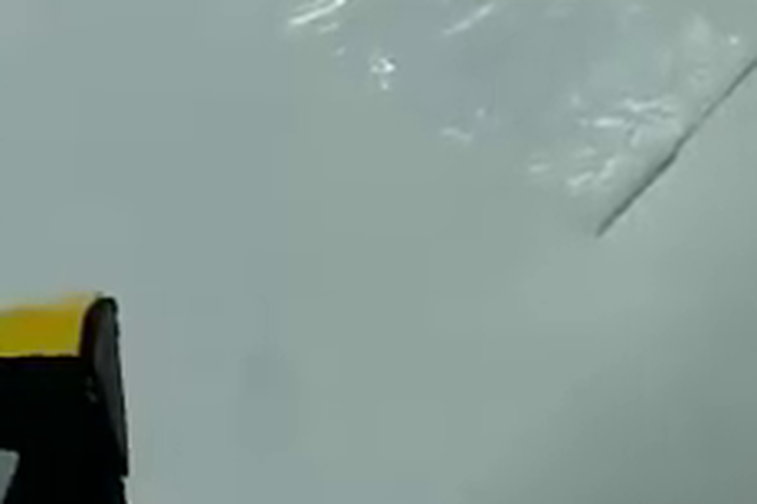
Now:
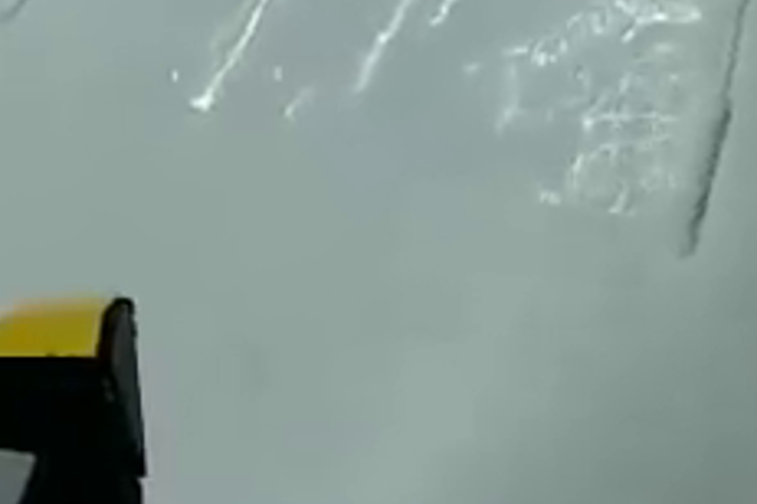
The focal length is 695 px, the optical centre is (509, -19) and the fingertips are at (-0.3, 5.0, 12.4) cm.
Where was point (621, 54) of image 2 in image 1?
[615, 97]
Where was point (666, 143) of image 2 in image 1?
[616, 164]
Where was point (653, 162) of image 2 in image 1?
[600, 173]
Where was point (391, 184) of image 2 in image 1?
[404, 132]
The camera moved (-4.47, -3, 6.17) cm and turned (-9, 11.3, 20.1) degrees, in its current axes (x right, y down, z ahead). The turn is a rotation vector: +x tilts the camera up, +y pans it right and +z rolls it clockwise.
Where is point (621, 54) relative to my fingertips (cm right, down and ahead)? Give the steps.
Same point in image 1: (615, 97)
Lens distortion: small
With the camera's turn undone = (615, 97) rotated by (9, -11.3, -20.1) degrees = (493, -31)
Disparity in x = 493 - 621 = -128 px
Pixels from centre = 493 - 509 = -16 px
Depth = (focal length * move right - pixels from centre * move ahead) / disparity = (695 * (-4.47) - (-16) * 6.17) / (-128) = (-3106.65 - (-98.72)) / (-128) = -3007.93 / (-128) = 23.5 cm
Right of the camera = (x - centre x) * depth / focal length = (621 - 509) * 23.5 / 695 = 3.8 cm
Down from the camera = (y - centre y) * depth / focal length = (54 - (-19)) * 23.5 / 695 = 2.5 cm
Offset = (right, down, depth) - fingertips = (3.8, 2.5, 23.5) - (-0.3, 5.0, 12.4) = (4.1, -2.5, 11.1) cm
Would closing now pinch that exact spot? no
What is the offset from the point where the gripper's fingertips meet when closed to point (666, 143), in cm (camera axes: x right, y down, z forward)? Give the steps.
Same point in image 1: (616, 164)
Lens distortion: small
With the camera's turn undone = (616, 164) rotated by (9, -11.3, -20.1) degrees = (515, 29)
Disparity in x = 515 - 666 = -151 px
Pixels from centre = 515 - 509 = 6 px
Depth = (focal length * move right - pixels from centre * move ahead) / disparity = (695 * (-4.47) - 6 * 6.17) / (-151) = (-3106.65 - 37.02) / (-151) = -3143.67 / (-151) = 20.8 cm
Right of the camera: about 4.9 cm
Down from the camera: about 5.1 cm
Offset = (right, down, depth) - fingertips = (4.9, 5.1, 20.8) - (-0.3, 5.0, 12.4) = (5.2, 0.1, 8.4) cm
Would closing now pinch that exact spot? no
